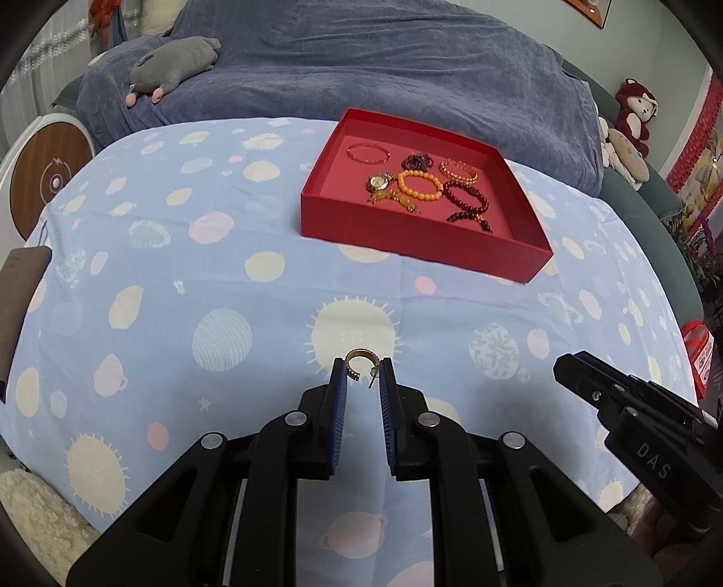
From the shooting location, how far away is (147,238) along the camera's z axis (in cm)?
22.0

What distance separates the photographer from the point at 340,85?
0.703m

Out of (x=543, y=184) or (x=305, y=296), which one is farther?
(x=543, y=184)

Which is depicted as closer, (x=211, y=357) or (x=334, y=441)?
(x=334, y=441)

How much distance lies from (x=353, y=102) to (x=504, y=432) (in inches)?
34.89

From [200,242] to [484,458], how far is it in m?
0.266

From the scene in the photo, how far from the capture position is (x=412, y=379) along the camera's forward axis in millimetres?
189

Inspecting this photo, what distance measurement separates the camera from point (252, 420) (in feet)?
0.509

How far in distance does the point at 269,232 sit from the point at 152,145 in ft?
1.155

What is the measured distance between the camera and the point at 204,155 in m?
0.315

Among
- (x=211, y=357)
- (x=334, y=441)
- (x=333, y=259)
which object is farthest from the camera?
(x=333, y=259)

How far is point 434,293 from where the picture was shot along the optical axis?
0.234 meters

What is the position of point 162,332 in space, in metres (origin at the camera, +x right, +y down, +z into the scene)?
(-0.153, 0.030, 0.172)

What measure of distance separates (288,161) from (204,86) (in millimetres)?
763

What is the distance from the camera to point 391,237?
23.7 cm

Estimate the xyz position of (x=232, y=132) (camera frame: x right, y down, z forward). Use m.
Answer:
(-0.210, -0.263, 0.361)

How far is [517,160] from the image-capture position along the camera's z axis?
822 millimetres
